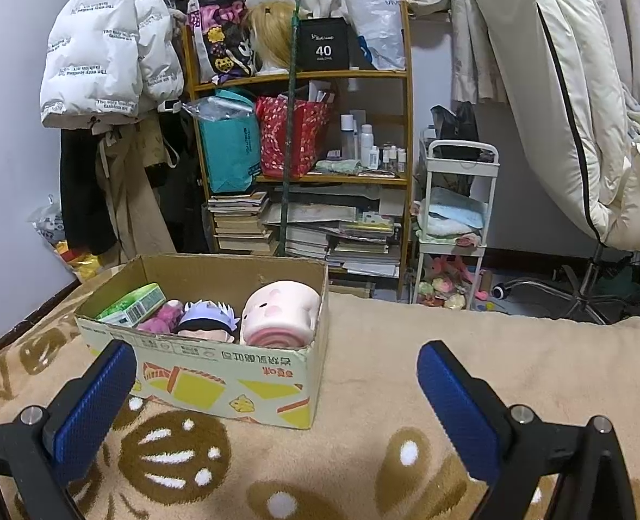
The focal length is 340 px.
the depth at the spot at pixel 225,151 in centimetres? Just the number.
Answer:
96.8
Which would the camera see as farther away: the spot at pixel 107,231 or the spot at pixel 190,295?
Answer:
spot at pixel 107,231
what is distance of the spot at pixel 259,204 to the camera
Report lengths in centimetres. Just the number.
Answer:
107.9
